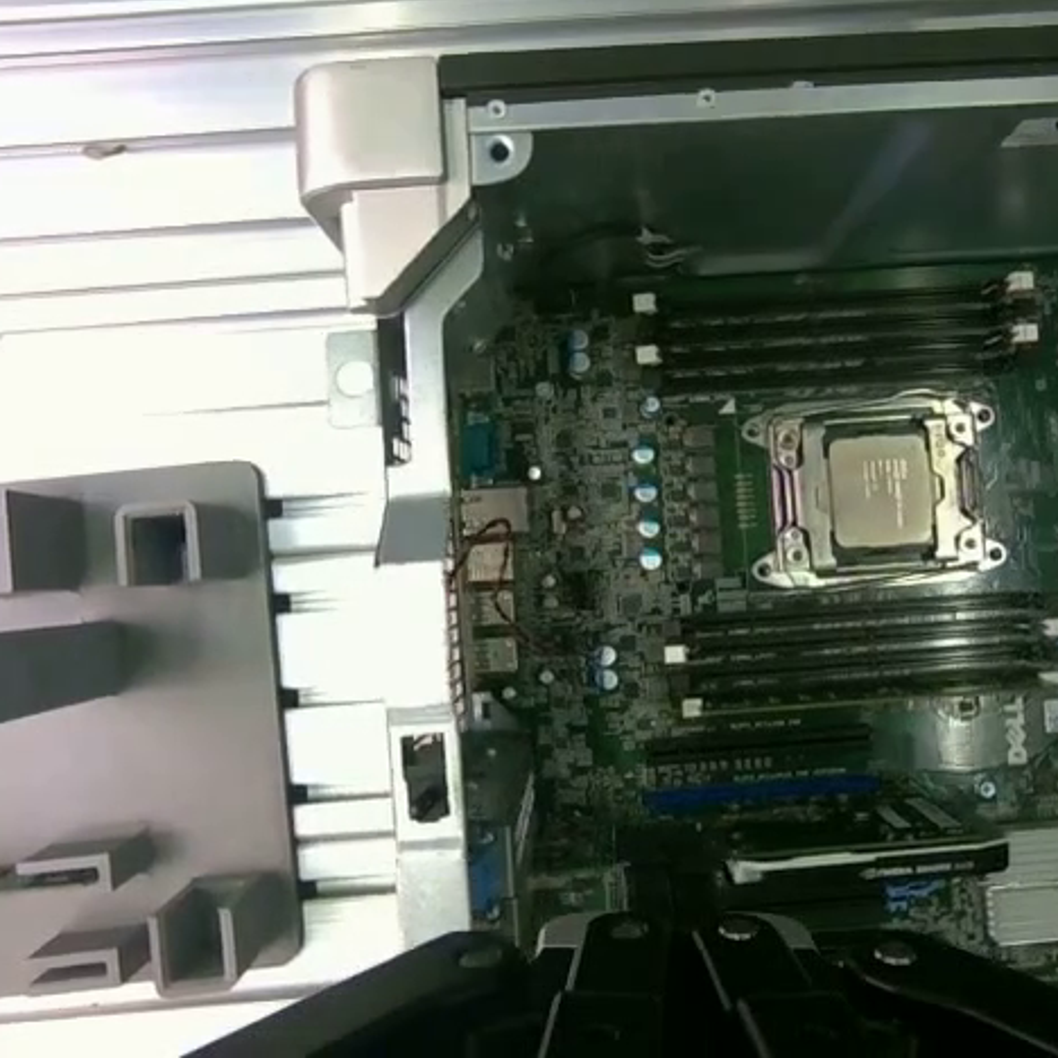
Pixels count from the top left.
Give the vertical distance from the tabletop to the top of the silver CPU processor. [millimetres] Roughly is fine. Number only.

23

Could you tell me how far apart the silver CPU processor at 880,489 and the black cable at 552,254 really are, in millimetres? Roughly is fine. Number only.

155

